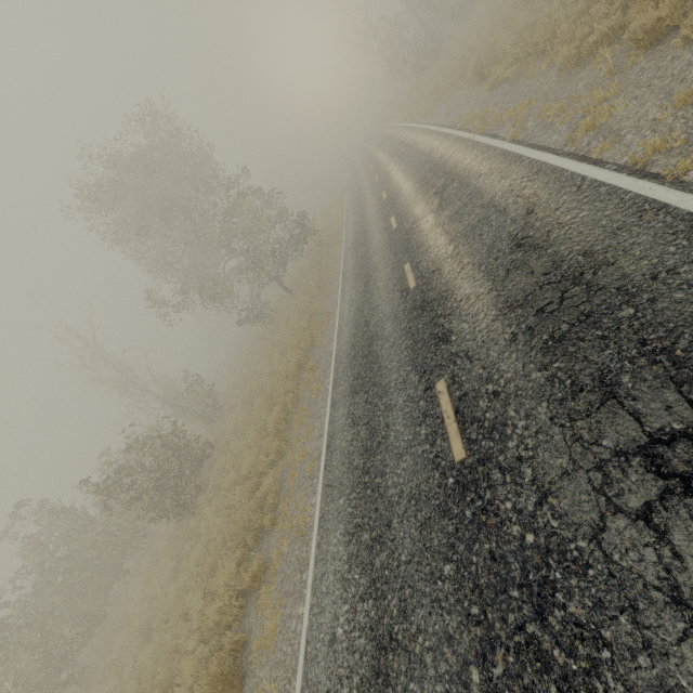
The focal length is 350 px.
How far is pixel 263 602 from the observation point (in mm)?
6988

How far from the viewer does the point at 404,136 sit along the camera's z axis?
22.1m

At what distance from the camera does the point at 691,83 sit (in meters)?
4.96

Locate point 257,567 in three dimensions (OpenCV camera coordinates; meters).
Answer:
(-2.00, 4.95, 7.74)

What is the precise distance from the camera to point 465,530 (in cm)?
386

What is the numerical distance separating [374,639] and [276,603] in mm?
3295

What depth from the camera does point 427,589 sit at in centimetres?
388

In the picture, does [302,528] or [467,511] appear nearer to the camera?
[467,511]

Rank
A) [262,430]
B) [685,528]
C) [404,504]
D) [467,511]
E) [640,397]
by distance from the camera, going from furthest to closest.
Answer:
[262,430], [404,504], [467,511], [640,397], [685,528]

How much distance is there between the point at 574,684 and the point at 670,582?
1.01 meters

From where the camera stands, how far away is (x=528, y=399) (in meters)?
4.09

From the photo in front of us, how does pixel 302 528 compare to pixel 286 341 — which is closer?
pixel 302 528

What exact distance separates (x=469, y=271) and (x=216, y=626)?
971 cm

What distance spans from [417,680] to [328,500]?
3486mm

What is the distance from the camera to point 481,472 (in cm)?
408

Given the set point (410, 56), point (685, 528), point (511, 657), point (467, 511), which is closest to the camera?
point (685, 528)

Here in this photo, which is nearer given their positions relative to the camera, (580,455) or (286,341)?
(580,455)

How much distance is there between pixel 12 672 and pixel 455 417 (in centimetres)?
2185

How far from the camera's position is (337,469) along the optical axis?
708 centimetres

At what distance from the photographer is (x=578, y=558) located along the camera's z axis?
288 centimetres

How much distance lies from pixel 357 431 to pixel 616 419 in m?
4.65

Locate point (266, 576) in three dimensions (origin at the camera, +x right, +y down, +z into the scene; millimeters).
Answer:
(-1741, 5032, 7578)
